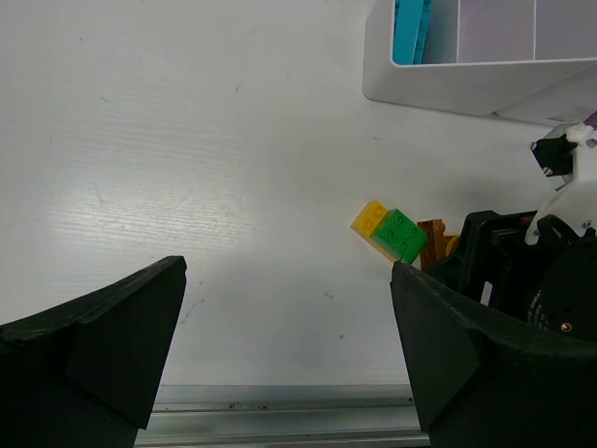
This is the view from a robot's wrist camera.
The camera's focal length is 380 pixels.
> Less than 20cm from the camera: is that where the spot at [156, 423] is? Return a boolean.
false
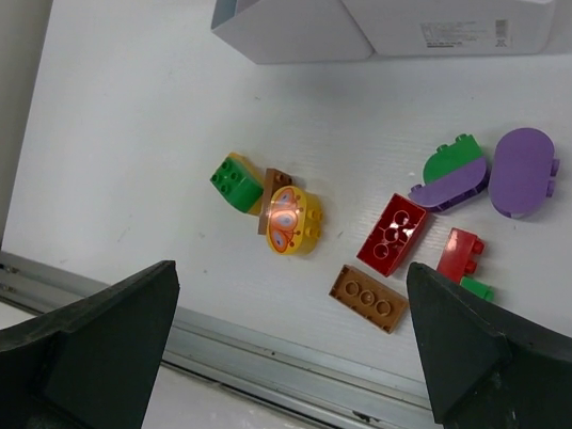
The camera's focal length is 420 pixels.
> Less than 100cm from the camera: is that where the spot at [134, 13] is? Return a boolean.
true
